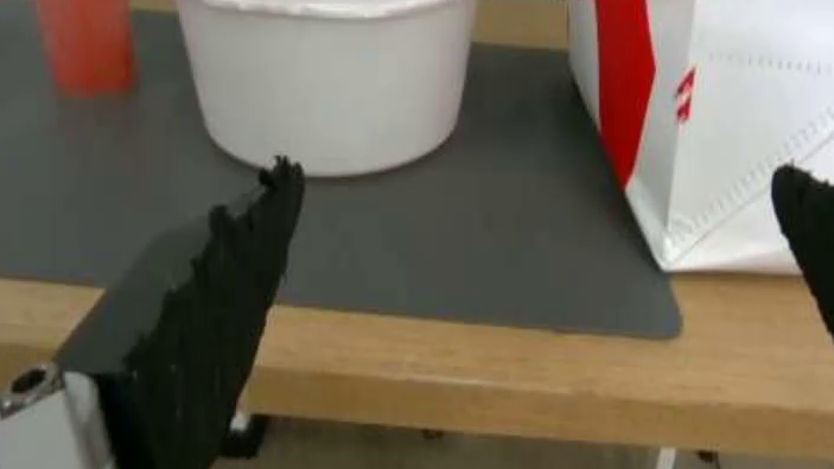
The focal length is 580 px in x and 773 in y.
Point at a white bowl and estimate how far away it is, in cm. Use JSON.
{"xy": [328, 33], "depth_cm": 32.8}
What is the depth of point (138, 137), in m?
0.39
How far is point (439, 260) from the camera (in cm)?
32.9
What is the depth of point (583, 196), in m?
0.40
